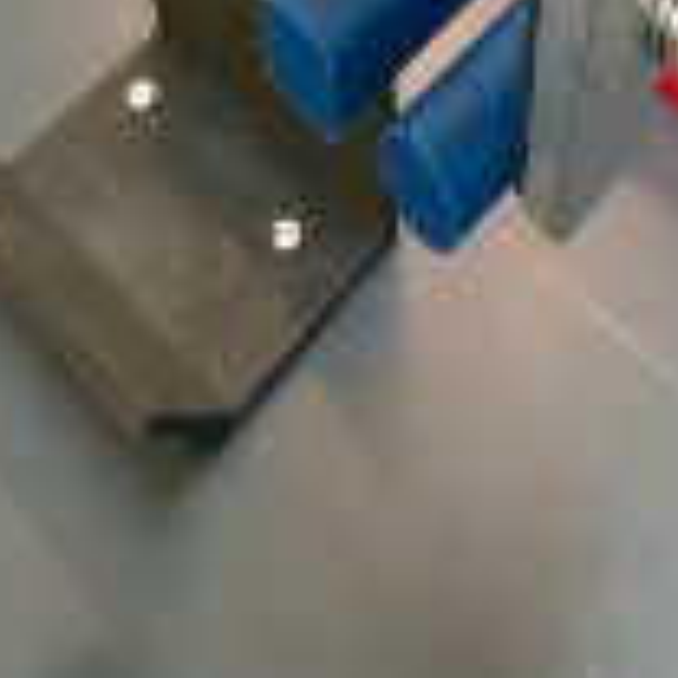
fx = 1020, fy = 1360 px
Input: depth from camera for the spot at [140, 642]
Output: 0.292 metres
Input: From the camera, how far is the spot at [322, 35]?
Output: 0.134 metres
Input: Need depth of the spot at [485, 81] from the camera.
Output: 0.129 metres
Input: What's the camera's distance to the spot at [101, 609]?
Output: 0.297 metres
